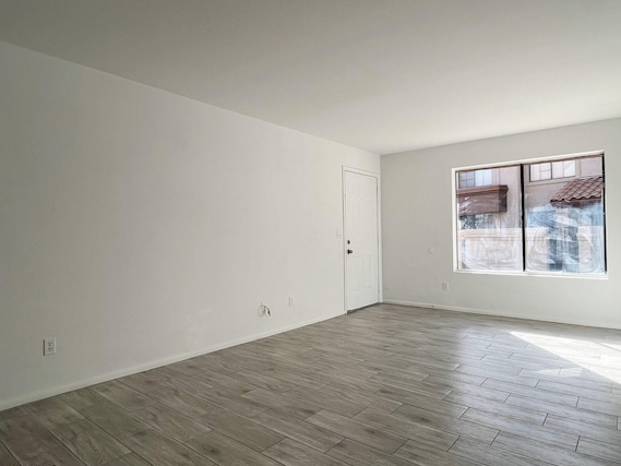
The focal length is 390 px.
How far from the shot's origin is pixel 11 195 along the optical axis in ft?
9.37

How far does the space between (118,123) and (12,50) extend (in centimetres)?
83

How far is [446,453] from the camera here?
2.10 metres

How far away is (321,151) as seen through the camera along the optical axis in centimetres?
560

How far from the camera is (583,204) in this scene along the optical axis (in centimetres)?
508

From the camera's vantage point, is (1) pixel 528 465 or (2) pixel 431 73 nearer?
(1) pixel 528 465

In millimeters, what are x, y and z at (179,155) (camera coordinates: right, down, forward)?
(-1289, -764, 3893)

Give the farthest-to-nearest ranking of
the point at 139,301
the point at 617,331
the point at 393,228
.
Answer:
1. the point at 393,228
2. the point at 617,331
3. the point at 139,301

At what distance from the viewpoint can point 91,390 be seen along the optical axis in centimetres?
311

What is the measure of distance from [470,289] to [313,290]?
7.97ft

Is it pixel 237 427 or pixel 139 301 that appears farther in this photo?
pixel 139 301

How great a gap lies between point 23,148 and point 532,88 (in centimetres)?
438

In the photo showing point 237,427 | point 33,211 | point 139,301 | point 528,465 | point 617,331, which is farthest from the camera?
point 617,331

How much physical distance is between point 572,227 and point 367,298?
10.2ft

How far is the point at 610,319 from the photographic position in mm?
4777

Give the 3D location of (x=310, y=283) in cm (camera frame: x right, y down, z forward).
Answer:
(0, 69, 535)

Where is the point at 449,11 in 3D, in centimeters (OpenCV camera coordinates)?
(87, -139, 244)

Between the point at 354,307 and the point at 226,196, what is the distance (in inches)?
113

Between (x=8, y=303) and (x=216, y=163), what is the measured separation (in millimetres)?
2199

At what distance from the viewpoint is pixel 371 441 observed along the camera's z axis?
88.5 inches

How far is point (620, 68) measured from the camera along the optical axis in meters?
3.29

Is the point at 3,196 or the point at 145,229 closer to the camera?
the point at 3,196

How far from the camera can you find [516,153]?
5463 millimetres
